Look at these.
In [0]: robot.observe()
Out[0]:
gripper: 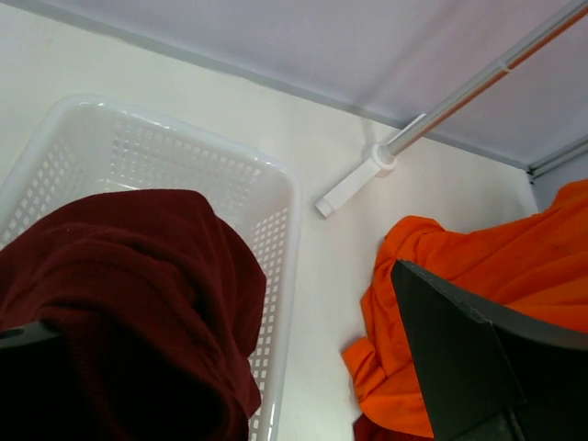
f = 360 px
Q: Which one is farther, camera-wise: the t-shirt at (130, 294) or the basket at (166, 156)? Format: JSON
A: {"result": "basket"}
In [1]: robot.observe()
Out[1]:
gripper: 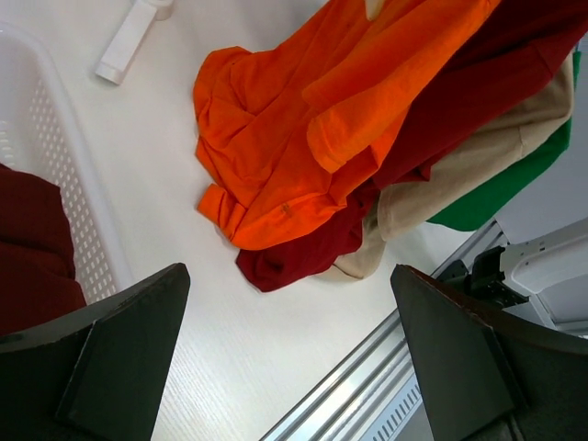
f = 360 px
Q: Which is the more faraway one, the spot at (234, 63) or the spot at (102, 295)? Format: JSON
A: {"result": "spot at (234, 63)"}
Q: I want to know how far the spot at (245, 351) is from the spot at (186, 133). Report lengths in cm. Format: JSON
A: {"result_cm": 30.2}
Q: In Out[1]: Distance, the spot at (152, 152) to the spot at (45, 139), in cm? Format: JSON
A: {"result_cm": 13.1}
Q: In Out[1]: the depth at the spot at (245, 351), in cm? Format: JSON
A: {"result_cm": 43.5}
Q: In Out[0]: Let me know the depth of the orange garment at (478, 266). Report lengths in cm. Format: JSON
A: {"result_cm": 57.1}
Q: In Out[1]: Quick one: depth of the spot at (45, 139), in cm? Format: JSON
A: {"result_cm": 34.6}
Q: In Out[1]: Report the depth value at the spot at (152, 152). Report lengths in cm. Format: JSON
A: {"result_cm": 46.2}
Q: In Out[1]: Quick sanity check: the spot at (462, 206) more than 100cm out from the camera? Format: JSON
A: {"result": false}
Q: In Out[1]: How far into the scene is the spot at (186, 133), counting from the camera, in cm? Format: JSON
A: {"result_cm": 49.7}
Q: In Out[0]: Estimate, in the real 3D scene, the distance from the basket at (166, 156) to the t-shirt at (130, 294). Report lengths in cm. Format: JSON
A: {"result_cm": 32.9}
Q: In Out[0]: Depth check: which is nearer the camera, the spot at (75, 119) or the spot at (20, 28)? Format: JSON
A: {"result": "spot at (75, 119)"}
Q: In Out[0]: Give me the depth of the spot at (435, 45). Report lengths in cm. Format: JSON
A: {"result_cm": 58.2}
